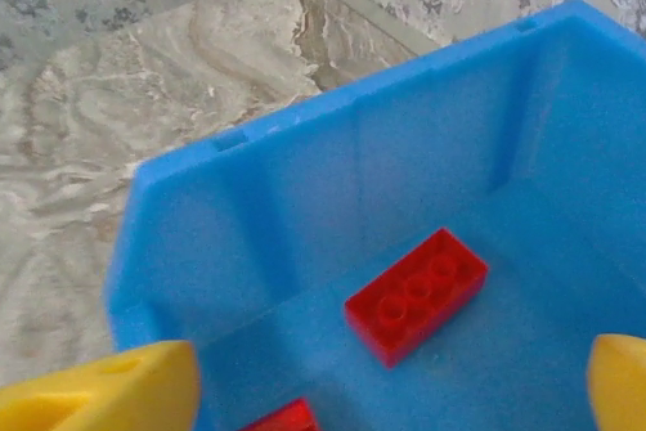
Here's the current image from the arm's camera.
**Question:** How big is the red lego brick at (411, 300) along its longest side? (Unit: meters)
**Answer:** 0.065 m

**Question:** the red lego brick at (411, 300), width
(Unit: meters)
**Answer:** 0.036 m

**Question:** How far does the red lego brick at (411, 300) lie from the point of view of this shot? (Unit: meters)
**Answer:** 0.229 m

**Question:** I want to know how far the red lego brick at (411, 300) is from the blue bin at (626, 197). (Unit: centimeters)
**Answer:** 11.3 cm

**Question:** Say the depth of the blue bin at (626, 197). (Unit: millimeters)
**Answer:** 238 mm

